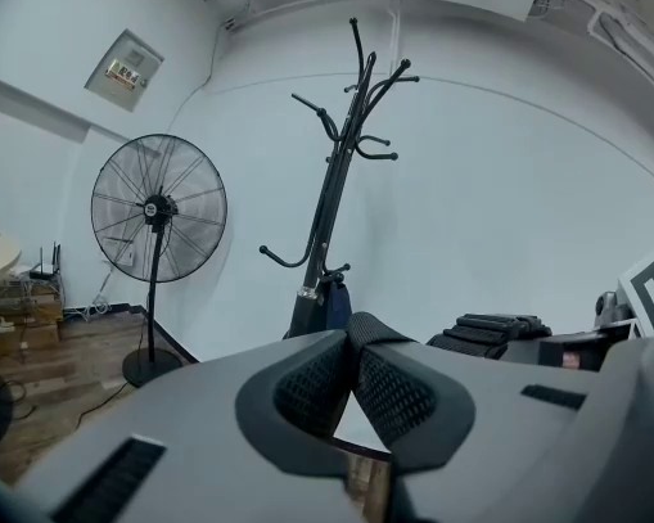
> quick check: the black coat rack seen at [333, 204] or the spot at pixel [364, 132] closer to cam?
Should be the black coat rack seen at [333, 204].
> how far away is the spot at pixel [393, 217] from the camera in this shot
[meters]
Somewhere near 0.835 meters.
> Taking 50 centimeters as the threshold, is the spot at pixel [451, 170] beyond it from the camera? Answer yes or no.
yes
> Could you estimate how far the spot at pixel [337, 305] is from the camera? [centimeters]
Around 51.9 centimeters.
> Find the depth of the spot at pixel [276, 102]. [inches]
I'd estimate 42.5 inches.
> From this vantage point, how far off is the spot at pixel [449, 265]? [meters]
Around 0.756 meters.
